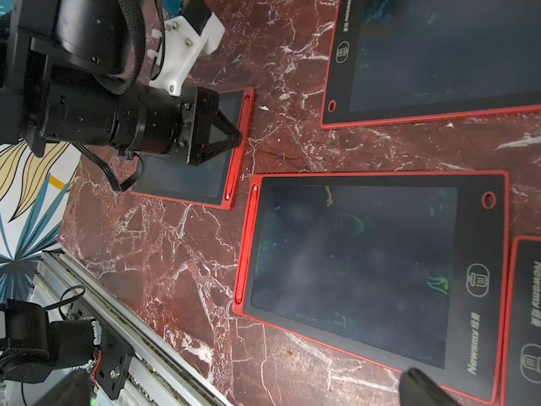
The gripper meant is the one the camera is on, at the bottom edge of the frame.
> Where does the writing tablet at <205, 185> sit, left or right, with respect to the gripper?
Left
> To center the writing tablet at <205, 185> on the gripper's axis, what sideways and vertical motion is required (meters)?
Left by 0.05 m and down by 0.07 m
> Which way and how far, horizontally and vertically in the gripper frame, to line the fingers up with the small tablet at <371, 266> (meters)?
Right by 0.11 m and down by 0.07 m
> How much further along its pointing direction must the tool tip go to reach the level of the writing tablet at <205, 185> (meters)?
0.31 m
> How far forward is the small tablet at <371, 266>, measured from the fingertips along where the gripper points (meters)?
0.15 m
